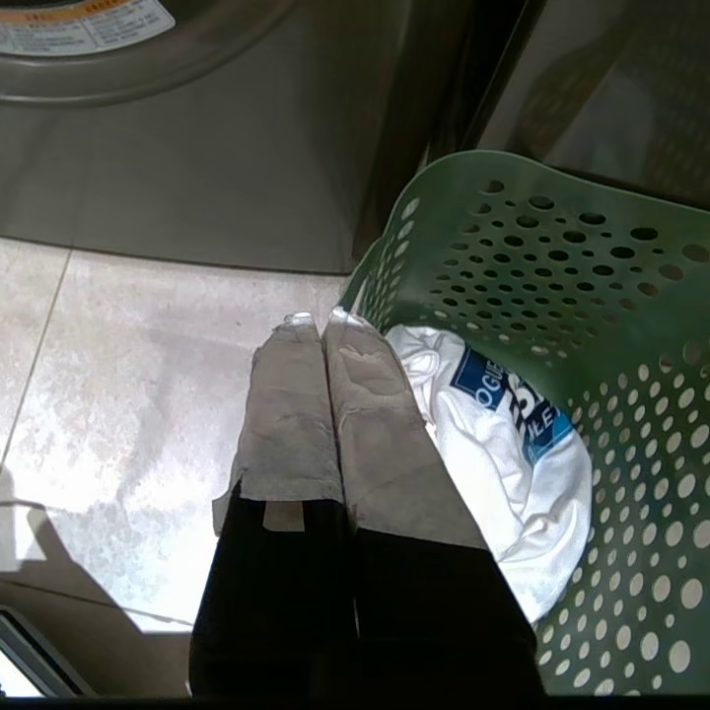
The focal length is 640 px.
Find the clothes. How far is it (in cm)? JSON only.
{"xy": [515, 445], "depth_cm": 56.4}
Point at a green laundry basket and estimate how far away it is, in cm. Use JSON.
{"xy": [672, 394], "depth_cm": 52.5}
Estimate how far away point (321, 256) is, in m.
0.718
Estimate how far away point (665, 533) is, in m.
0.470
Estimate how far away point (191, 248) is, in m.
0.733
